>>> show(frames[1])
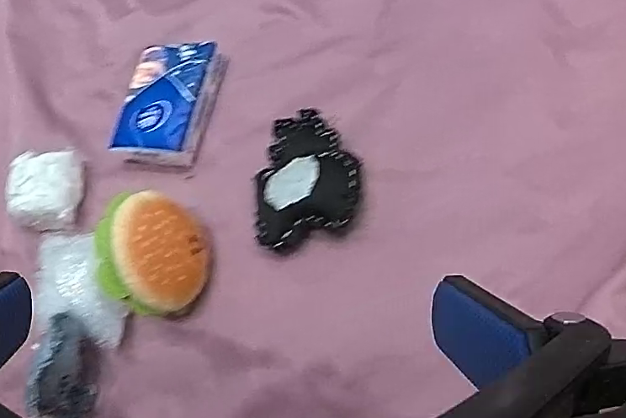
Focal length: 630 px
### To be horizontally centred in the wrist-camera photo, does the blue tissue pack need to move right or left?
Right.

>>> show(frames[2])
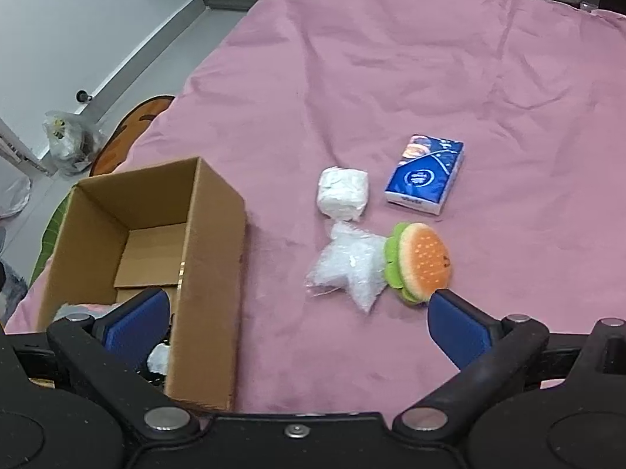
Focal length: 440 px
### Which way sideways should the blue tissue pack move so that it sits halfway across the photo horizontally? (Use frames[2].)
Left.

